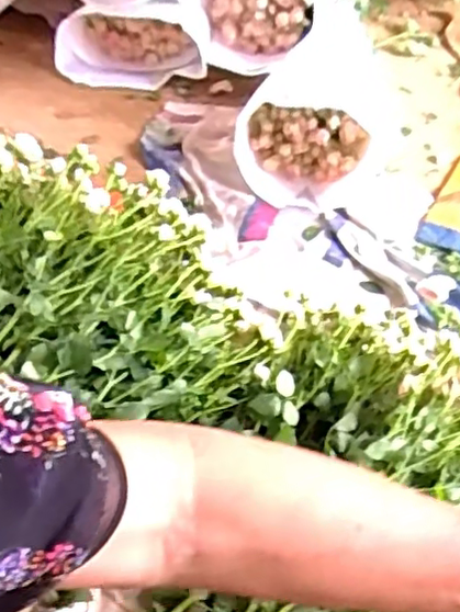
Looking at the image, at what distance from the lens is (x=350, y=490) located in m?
0.321

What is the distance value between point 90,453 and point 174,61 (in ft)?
4.094

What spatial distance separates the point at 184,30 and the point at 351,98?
0.328 metres

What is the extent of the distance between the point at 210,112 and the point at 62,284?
2.237 ft

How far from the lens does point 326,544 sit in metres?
0.307

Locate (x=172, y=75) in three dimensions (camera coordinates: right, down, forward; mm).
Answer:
(-104, -411, 1384)

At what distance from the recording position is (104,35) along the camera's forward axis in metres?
1.373

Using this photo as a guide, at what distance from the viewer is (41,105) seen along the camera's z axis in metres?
1.281

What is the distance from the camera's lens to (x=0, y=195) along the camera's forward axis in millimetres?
896

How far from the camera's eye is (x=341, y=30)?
1.327m

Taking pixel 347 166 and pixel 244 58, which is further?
pixel 244 58

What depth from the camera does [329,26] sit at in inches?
50.20

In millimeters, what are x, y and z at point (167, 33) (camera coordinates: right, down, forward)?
(-108, -465, 1334)

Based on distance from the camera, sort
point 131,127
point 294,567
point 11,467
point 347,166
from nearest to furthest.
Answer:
point 11,467, point 294,567, point 347,166, point 131,127

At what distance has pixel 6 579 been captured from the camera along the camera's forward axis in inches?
8.51

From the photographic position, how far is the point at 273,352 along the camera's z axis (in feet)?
2.712

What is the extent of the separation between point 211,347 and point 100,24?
77.0 cm

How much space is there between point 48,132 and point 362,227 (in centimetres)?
58.0

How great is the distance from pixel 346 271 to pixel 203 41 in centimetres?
56.3

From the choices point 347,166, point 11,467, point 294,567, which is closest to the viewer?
point 11,467

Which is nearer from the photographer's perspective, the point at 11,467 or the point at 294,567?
the point at 11,467

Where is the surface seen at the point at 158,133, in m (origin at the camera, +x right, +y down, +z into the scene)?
(-0.121, -0.283, 1.263)
